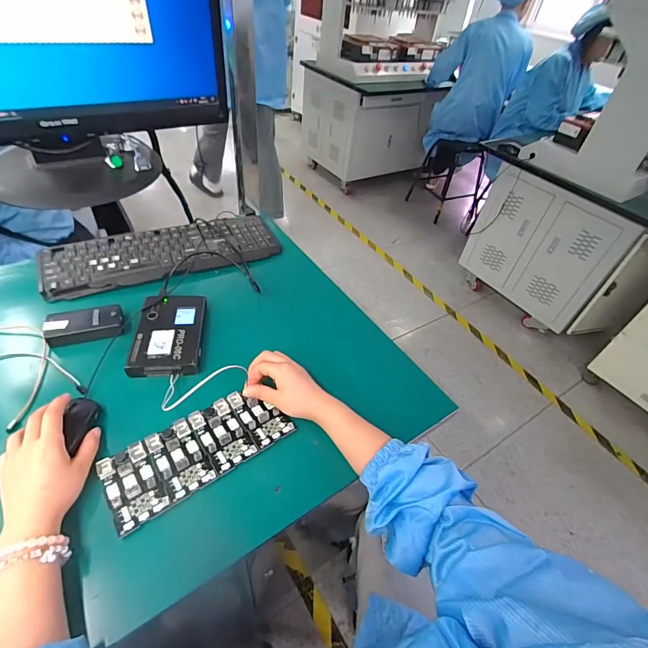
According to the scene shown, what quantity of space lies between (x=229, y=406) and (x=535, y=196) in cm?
154.6

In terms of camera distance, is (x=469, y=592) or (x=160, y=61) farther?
(x=160, y=61)

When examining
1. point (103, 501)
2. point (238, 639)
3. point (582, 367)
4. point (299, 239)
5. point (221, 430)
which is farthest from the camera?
point (299, 239)

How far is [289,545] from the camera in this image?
1019 millimetres

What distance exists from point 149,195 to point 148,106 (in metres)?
2.123

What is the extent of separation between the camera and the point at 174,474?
0.442m

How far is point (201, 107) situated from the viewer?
0.607m

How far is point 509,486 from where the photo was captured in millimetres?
1270

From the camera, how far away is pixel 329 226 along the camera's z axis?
2.145 meters

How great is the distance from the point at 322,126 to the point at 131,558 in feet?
8.592

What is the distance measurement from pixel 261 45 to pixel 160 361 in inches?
67.06

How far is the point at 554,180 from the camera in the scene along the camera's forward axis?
4.650 ft

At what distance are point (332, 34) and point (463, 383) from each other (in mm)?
2047

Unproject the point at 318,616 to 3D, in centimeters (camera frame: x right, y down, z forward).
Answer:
(-1.4, 76.9, 96.5)

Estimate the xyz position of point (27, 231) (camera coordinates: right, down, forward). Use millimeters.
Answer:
(-775, -242, 959)

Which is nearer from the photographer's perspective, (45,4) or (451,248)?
(45,4)

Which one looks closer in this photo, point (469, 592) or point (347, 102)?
point (469, 592)

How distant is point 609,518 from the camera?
1220 mm

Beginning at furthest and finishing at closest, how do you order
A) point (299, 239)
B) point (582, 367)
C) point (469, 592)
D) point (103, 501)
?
point (299, 239) → point (582, 367) → point (103, 501) → point (469, 592)

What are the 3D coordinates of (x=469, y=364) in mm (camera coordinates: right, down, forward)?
(631, 174, 1589)

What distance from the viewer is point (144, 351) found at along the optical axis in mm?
543

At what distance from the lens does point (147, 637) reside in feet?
2.746

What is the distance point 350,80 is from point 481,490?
85.24 inches
